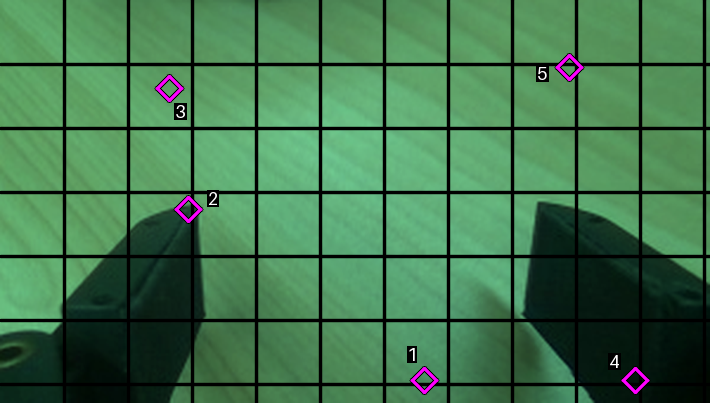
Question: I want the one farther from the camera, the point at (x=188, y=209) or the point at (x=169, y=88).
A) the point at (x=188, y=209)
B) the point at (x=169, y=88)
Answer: B)

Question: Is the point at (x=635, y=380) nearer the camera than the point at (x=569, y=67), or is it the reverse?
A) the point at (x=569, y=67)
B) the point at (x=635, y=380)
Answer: B)

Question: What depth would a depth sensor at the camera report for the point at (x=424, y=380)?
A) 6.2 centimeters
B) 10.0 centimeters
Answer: B)

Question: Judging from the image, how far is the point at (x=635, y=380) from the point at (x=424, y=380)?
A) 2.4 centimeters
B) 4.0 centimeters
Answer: B)

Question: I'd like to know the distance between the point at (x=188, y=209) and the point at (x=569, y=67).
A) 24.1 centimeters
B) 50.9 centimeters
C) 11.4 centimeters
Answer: C)

